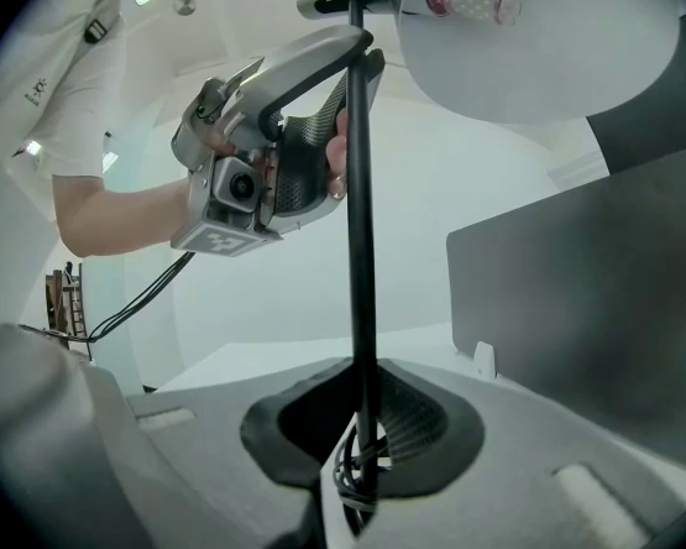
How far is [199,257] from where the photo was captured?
1154 mm

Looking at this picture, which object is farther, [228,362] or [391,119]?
[391,119]

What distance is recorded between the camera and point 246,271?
1.18m

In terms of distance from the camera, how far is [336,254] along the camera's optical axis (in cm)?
121.0

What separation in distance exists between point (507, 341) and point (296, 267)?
3.730 ft

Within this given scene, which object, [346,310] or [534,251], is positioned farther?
[346,310]

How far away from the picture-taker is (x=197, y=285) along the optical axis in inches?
45.31

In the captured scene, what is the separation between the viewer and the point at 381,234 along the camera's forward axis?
4.010 feet

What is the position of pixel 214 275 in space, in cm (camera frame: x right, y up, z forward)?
(-87.7, -0.9, 116.1)

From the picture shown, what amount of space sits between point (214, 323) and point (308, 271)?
2.464ft

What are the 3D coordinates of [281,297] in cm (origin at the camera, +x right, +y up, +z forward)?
(-39.9, -14.8, 118.6)

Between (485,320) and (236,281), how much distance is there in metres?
1.31

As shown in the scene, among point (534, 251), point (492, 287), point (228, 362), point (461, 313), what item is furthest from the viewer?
point (228, 362)

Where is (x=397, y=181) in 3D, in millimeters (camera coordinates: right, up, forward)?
(389, 685, 1237)

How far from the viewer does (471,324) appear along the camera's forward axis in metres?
0.29

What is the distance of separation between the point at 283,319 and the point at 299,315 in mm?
109

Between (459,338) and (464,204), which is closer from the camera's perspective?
(459,338)

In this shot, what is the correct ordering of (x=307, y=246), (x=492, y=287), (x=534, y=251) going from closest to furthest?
(x=534, y=251) → (x=492, y=287) → (x=307, y=246)

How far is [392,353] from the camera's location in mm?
419

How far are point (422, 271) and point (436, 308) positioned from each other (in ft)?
0.96

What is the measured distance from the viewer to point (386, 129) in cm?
124.9

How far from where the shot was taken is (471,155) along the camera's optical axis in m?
1.29

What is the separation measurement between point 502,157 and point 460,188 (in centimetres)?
83.3
